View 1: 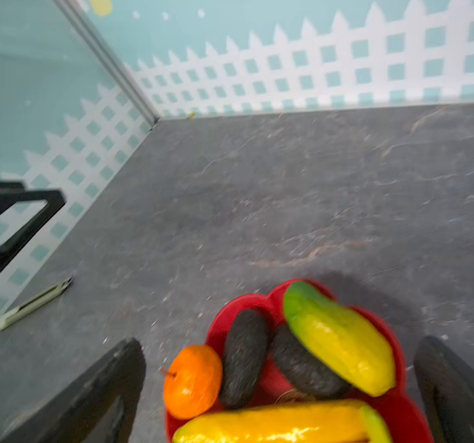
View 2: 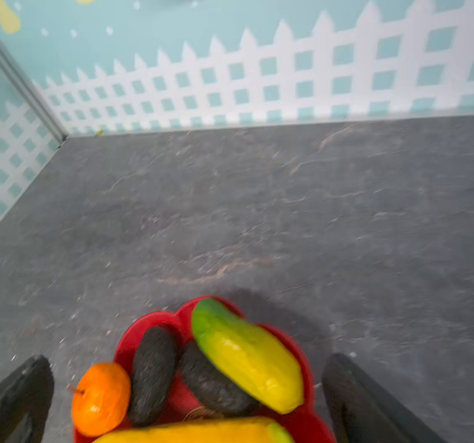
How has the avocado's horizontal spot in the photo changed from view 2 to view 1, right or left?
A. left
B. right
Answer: B
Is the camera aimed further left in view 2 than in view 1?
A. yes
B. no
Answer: B
